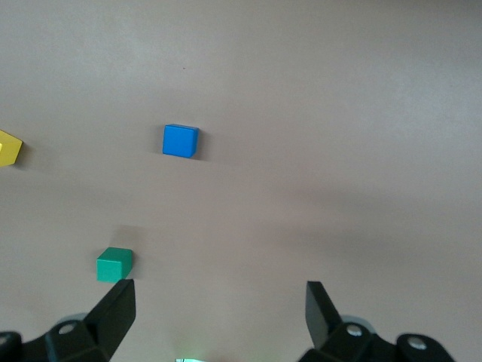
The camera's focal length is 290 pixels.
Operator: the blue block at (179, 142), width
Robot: 5.5 cm
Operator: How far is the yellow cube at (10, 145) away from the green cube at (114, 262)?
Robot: 28.1 cm
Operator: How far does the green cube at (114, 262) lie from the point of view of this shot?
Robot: 55.4 cm
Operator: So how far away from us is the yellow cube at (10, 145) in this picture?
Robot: 51.9 cm
